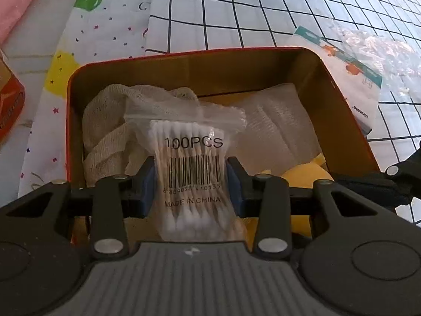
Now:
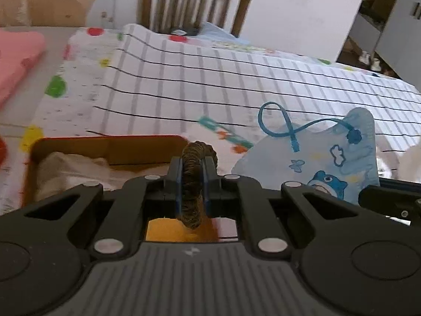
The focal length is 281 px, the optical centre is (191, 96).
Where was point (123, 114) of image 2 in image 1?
[189, 24]
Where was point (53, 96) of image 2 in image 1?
[86, 9]
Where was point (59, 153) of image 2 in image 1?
[119, 86]
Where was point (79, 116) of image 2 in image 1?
[128, 31]
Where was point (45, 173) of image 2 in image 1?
[97, 123]
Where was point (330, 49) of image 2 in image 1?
out of view
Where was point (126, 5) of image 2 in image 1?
out of view
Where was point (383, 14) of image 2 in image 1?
out of view
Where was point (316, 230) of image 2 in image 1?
on the gripper
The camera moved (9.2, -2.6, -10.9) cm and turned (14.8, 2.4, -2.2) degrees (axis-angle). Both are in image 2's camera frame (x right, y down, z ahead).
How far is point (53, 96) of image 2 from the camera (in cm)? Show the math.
Match in image 1: (86, 9)
Lens distortion: too large to triangulate
Depth by eye ≈ 41.1 cm
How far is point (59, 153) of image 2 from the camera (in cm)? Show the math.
Match in image 1: (119, 86)
Lens distortion: too large to triangulate
Depth by eye ≈ 28.9 cm
